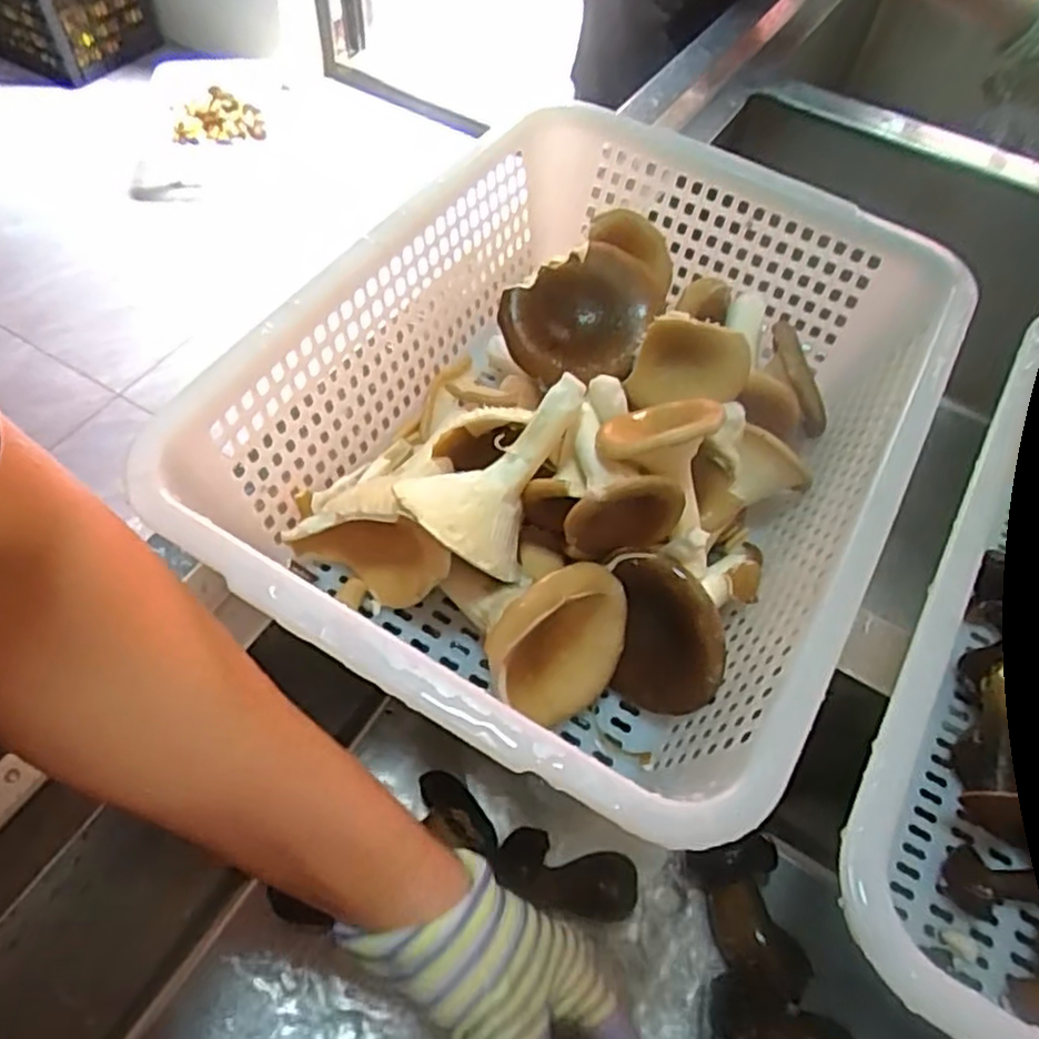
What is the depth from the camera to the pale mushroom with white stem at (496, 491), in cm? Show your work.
Opposite edges: (400, 503), (585, 387)
Real span across the view ≈ 10.8 cm
Span in the image = √((585 - 400)² + (503 - 387)²) = 218 px
Focal length ≈ 770 px
Distance from the camera = focal length · real span / span in the image = 770 · 10.8 / 218 = 38.1 cm
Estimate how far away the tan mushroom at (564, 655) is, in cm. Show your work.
Opposite edges: (556, 570), (555, 727)
Real span across the view ≈ 7.5 cm
Span in the image = √((556 - 555)² + (727 - 570)²) = 157 px
Distance from the camera = focal length · real span / span in the image = 770 · 7.5 / 157 = 36.8 cm
